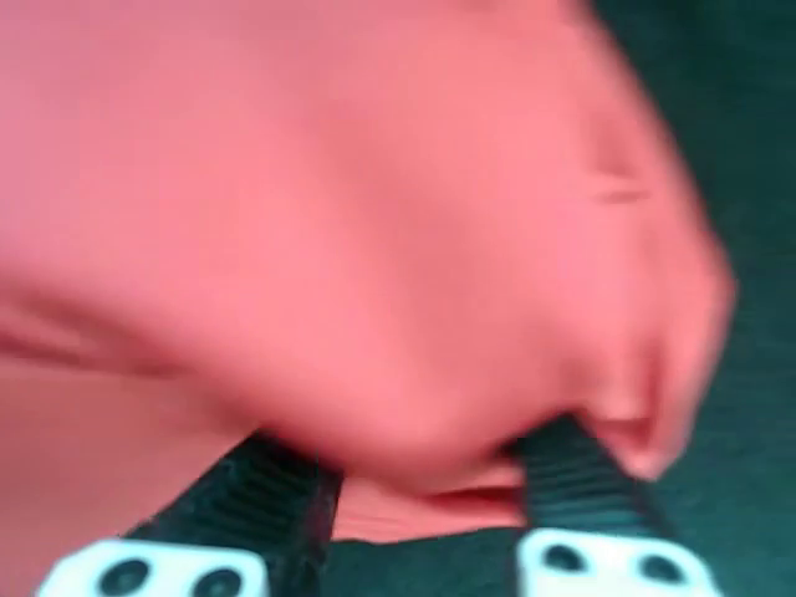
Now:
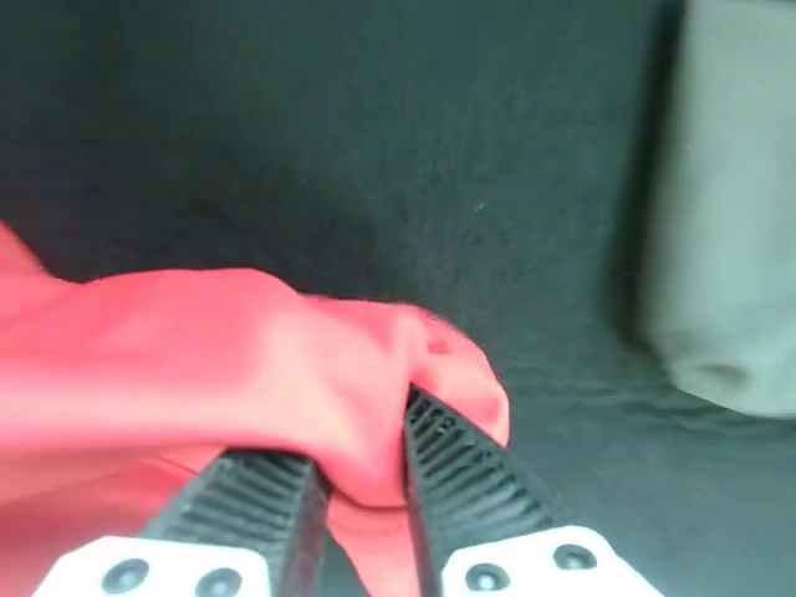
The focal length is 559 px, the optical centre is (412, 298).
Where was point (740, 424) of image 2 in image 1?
out of view
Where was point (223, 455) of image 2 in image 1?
on the gripper
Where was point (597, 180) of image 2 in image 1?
out of view
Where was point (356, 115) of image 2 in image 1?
out of view
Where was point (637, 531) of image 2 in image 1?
out of view
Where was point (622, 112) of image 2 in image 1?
out of view
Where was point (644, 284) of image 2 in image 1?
out of view
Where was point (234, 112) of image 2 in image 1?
out of view
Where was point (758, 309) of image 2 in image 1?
out of view
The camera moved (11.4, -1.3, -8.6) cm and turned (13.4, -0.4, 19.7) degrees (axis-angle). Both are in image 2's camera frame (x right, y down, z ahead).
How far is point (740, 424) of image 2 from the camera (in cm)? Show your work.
In image 1: out of view, so can't triangulate
Depth ~ 21.4 cm
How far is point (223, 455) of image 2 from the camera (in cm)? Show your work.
In image 1: it moves with the camera, so can't triangulate
Depth ~ 10.1 cm
